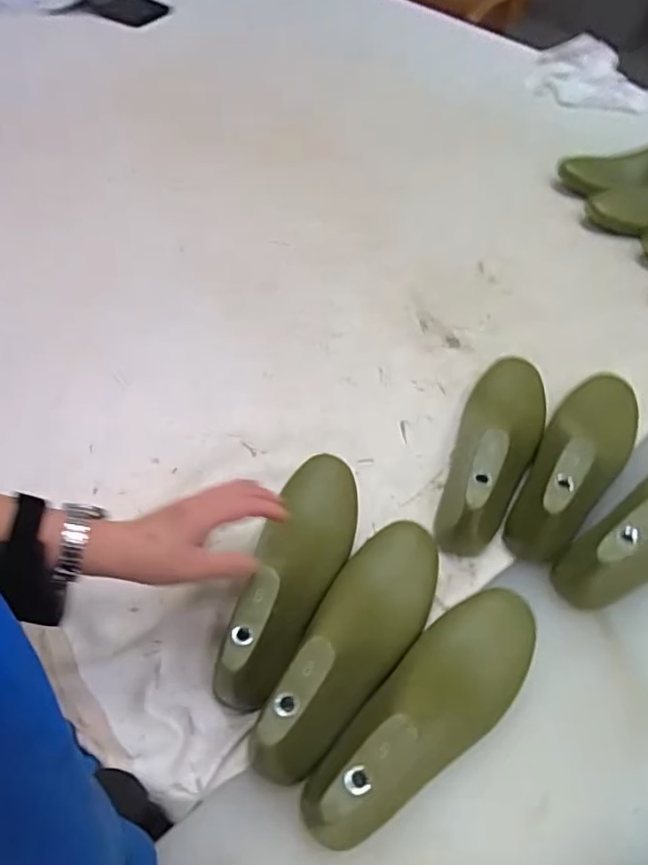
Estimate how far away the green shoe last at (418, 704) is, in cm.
44.6
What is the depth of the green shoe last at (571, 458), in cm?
58.6
